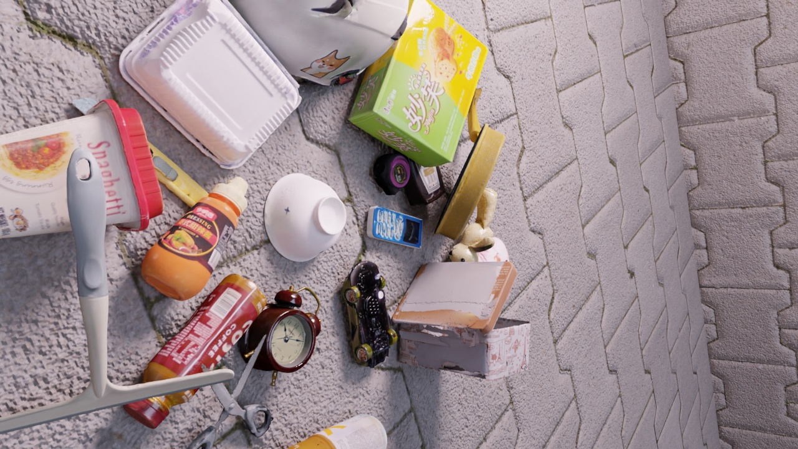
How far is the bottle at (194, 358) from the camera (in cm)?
61.0
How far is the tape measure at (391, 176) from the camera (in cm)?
88.4
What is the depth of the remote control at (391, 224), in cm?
90.0
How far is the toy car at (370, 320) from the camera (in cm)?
82.9
